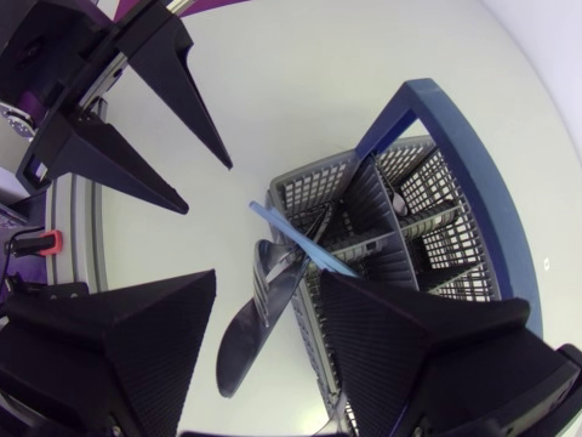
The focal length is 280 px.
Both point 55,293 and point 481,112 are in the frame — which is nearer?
point 55,293

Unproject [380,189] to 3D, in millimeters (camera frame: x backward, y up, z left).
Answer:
(-189, 20, -64)

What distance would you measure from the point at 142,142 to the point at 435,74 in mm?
453

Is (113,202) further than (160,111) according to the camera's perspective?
No

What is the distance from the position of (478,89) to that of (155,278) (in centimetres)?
55.8

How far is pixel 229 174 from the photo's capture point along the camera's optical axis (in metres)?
0.312

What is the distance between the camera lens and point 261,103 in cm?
33.4

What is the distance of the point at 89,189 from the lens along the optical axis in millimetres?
276

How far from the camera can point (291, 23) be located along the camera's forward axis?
0.371 metres

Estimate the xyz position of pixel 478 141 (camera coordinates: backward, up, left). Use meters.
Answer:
(-0.088, 0.029, -0.075)

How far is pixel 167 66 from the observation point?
10.1 cm

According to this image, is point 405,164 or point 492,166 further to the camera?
point 405,164

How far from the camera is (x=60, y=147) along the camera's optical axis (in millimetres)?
99

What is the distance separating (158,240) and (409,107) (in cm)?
28.9

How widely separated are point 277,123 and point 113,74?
235mm

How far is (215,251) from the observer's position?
292 millimetres

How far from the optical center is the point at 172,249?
11.50 inches

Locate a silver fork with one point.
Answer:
(260,287)
